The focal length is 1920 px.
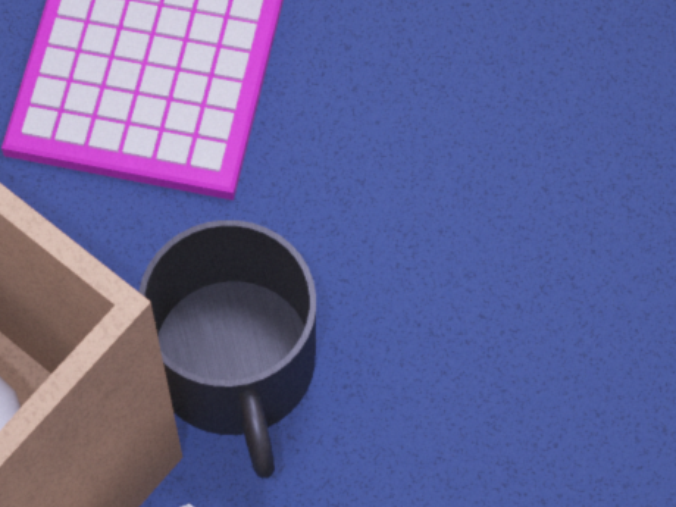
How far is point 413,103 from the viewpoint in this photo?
1.07 metres

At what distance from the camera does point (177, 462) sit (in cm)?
98.8

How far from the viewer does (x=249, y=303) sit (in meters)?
1.02

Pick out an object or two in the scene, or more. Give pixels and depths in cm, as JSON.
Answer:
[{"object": "mug", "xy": [234, 329], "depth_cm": 101.5}]

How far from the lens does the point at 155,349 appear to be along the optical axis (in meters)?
0.83

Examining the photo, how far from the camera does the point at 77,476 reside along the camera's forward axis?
0.86 meters

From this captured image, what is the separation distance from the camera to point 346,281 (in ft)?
3.38

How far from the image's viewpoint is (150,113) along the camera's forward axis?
1.05 m

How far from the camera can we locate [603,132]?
106.7cm
